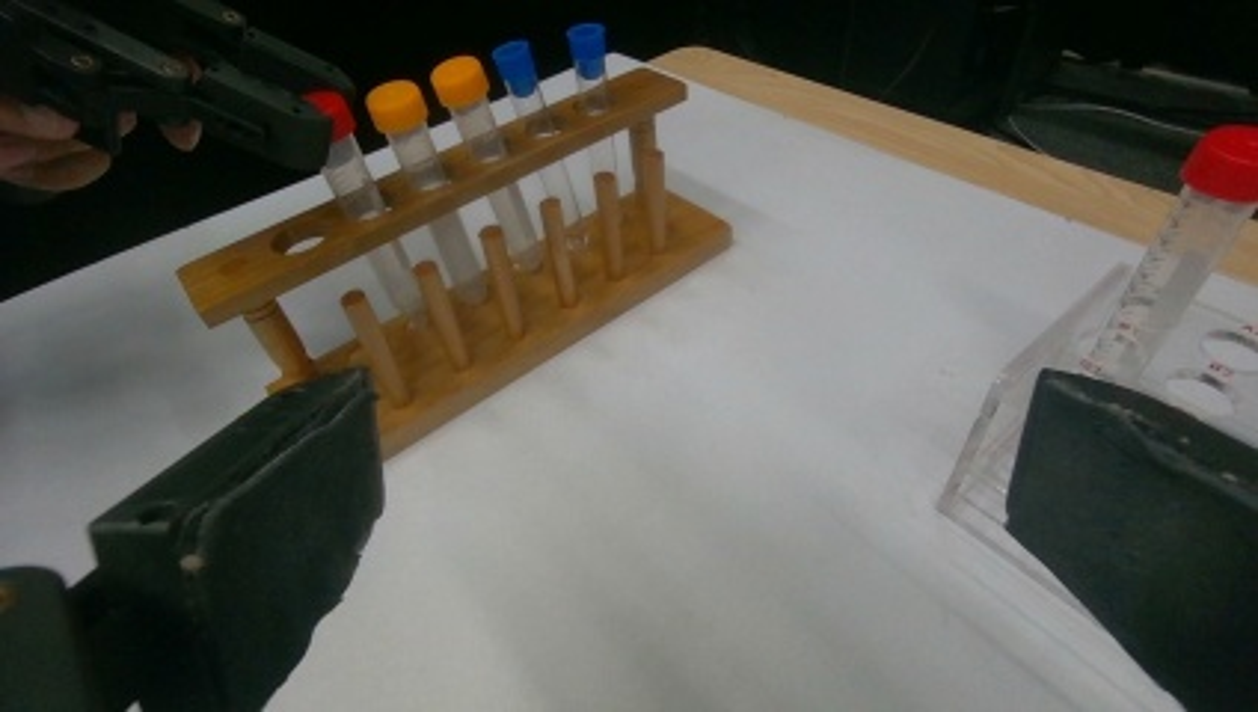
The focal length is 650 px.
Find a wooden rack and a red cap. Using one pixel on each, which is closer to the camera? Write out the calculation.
Wooden rack: at (443, 363), depth ~ 29.7 cm
Red cap: at (1220, 167), depth ~ 16.5 cm
Compare the depths: 16.5 < 29.7
Answer: red cap
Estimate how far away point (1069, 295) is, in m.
0.311
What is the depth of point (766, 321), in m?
0.319
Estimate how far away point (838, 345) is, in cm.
30.3
